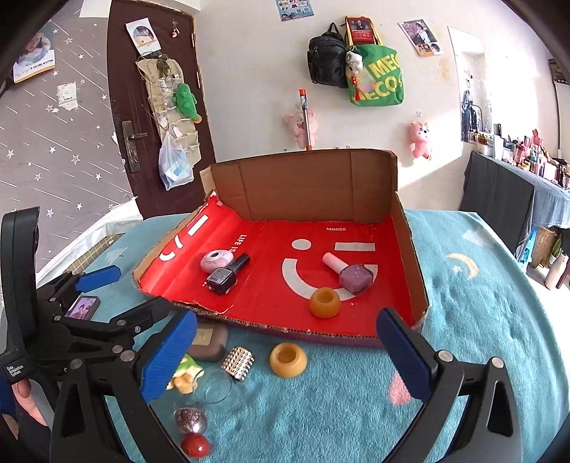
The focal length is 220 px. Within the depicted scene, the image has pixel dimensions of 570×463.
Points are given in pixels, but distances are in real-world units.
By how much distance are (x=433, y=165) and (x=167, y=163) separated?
161.0cm

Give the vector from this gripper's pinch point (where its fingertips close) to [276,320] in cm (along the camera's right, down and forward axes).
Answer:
(-1.2, 4.8, 11.5)

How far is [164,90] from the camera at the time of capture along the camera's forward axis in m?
0.83

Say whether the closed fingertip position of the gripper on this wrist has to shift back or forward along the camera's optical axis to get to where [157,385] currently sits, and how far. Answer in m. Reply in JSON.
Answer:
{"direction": "back", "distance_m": 0.068}

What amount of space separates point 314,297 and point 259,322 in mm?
70

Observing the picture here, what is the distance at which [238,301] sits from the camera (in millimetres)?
276

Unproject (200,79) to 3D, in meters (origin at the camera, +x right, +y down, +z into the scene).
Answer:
(-0.605, -1.186, 1.120)

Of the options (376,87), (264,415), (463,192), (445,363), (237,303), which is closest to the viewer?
(445,363)

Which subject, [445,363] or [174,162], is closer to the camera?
[445,363]

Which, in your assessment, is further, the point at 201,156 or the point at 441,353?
the point at 201,156

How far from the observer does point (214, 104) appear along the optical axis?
1243mm

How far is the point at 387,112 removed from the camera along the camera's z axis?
1044 mm

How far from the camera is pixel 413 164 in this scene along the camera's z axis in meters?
1.18

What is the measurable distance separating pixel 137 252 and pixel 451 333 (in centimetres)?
61.3

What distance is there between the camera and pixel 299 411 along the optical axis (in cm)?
15.3

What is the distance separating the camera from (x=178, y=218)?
58.1 centimetres

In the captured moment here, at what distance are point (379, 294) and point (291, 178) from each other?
0.25 metres

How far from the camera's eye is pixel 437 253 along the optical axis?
293 millimetres

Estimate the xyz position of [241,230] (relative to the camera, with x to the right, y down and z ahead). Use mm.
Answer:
(-90, -34, 436)

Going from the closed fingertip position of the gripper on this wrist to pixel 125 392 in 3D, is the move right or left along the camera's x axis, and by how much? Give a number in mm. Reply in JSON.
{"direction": "left", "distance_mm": 53}

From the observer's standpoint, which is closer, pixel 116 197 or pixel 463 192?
pixel 116 197

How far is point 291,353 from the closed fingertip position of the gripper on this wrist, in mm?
93

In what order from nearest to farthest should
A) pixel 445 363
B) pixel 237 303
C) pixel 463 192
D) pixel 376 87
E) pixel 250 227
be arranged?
1. pixel 445 363
2. pixel 237 303
3. pixel 250 227
4. pixel 376 87
5. pixel 463 192

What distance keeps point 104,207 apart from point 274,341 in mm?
842

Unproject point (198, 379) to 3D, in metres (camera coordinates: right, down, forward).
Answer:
(-0.092, 0.140, 0.187)

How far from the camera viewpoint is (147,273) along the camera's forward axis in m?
0.28

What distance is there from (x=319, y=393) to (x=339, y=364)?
0.04 m
